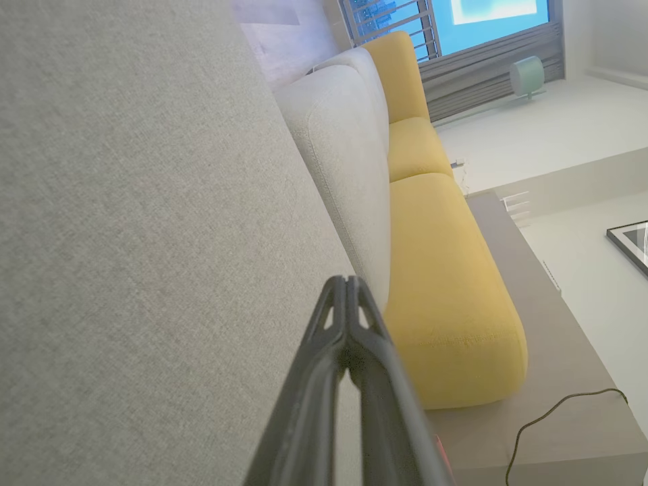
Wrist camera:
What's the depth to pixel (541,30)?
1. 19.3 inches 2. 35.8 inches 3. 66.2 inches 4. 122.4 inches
4

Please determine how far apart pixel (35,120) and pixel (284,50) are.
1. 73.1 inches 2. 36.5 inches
1

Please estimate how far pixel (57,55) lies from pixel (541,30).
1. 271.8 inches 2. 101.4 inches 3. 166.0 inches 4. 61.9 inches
3

